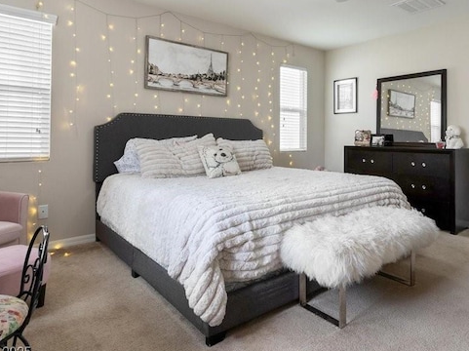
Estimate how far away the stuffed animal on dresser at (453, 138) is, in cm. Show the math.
Edge pixels: (454, 125), (454, 149)
Actual span ≈ 27.9 cm
Apparent span = 149 - 125 = 24 px
Focal length ≈ 330 px
Distance = focal length × actual span / apparent span = 330 × 27.9 / 24 = 383.6 cm
